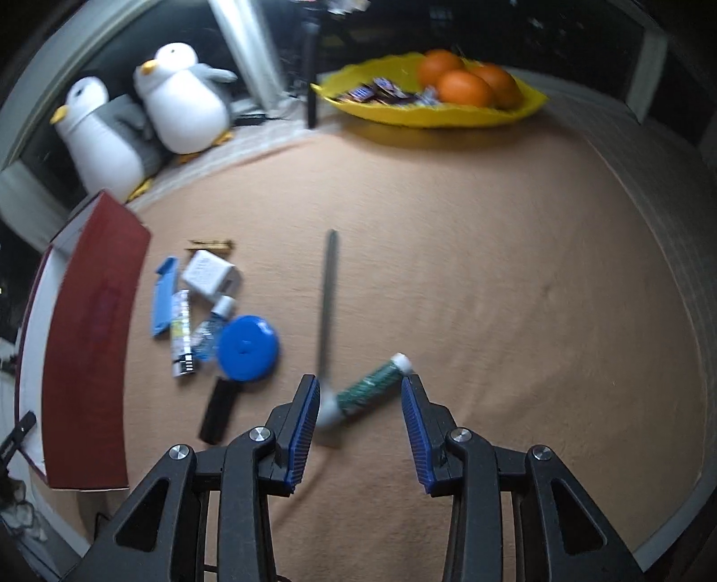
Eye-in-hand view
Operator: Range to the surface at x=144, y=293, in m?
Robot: 0.244 m
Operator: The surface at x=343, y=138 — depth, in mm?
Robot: 286 mm
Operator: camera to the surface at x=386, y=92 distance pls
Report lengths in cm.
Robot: 26.1 cm
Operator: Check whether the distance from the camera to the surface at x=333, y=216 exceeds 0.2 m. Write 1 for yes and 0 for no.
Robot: 1
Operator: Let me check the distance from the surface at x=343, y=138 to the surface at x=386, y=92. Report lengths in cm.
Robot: 8.5 cm
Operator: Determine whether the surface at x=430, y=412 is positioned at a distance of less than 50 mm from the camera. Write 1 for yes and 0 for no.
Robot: 0
